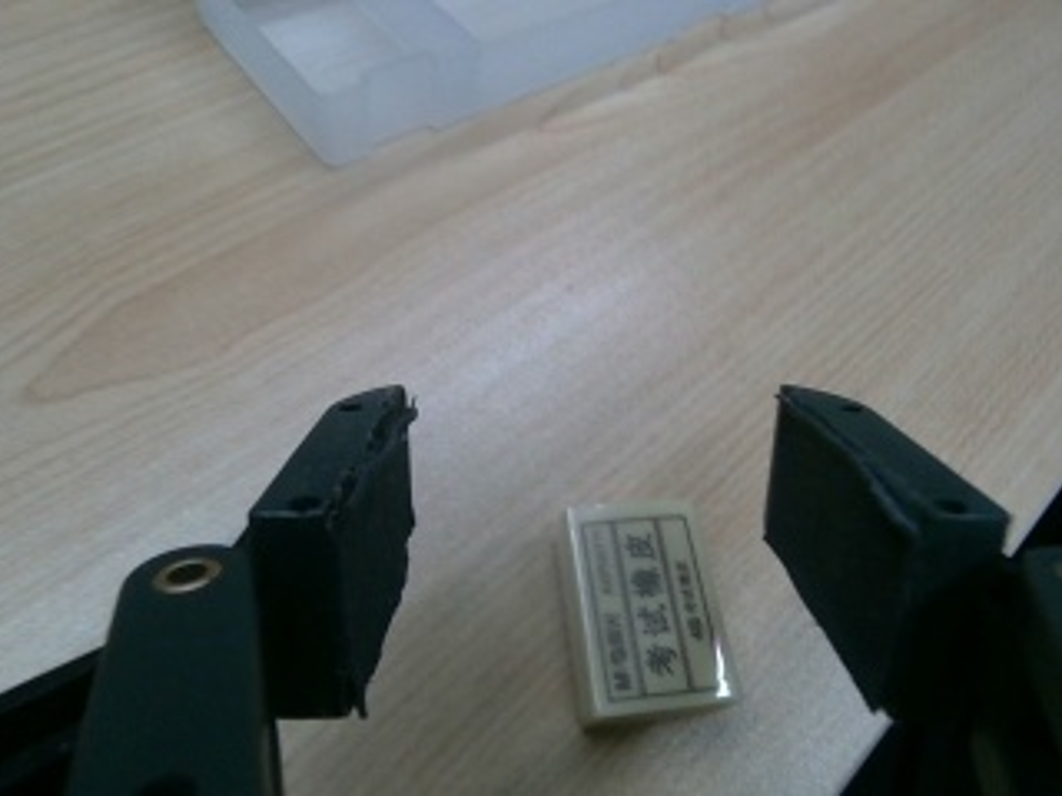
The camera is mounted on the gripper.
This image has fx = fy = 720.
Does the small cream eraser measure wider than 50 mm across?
No
